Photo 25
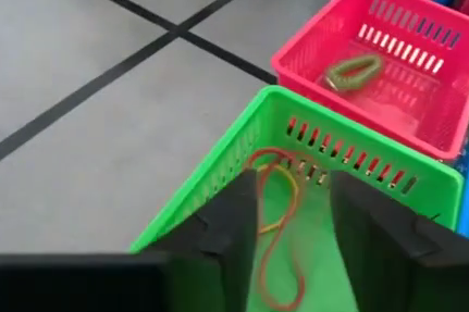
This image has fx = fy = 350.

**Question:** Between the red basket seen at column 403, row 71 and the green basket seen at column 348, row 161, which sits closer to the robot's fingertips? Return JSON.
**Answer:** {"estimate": "green basket"}

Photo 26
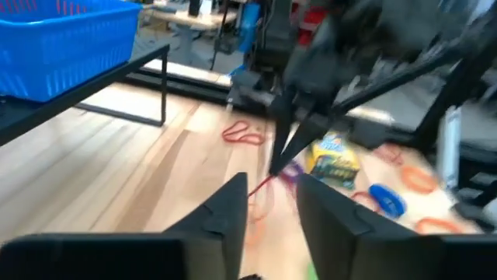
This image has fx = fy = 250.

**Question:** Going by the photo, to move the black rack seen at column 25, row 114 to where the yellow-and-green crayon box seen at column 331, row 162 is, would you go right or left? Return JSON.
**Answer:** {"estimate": "right"}

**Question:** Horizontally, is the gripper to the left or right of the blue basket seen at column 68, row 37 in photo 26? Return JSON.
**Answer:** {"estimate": "right"}

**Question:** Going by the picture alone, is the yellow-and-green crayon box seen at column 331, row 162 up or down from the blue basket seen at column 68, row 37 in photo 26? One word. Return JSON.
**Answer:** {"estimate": "down"}

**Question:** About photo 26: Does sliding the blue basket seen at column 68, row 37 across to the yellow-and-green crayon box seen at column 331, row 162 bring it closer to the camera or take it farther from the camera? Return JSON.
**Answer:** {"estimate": "farther"}

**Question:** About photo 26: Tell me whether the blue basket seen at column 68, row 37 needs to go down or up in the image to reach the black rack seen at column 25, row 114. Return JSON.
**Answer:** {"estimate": "down"}

